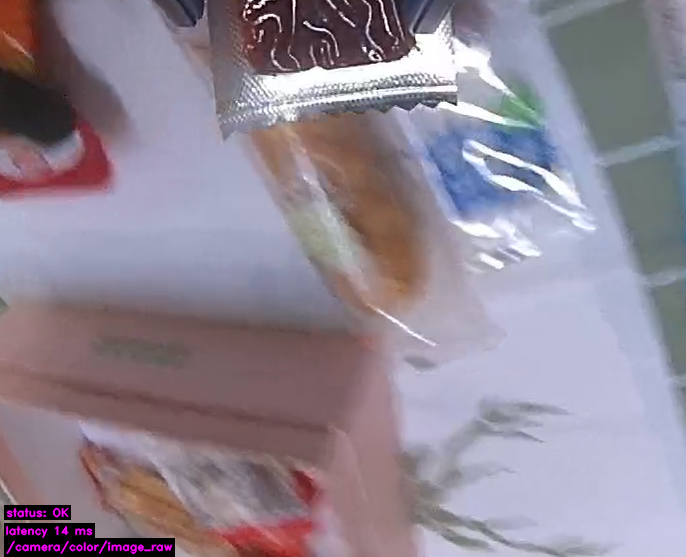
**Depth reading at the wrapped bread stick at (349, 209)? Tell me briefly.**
About 0.227 meters.

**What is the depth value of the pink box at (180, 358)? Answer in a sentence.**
It's roughly 0.298 meters from the lens.

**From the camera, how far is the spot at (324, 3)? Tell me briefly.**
Looks like 0.144 meters.

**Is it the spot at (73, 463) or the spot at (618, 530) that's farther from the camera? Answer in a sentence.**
The spot at (73, 463) is farther.

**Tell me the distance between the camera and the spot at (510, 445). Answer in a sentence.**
It's 0.306 meters away.

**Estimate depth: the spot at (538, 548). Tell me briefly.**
Somewhere near 0.342 meters.

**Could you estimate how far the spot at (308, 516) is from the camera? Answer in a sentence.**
Its depth is about 0.331 meters.

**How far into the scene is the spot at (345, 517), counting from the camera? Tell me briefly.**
Somewhere near 0.265 meters.

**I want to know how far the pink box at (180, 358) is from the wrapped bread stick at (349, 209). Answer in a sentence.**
It comes to 0.112 meters.

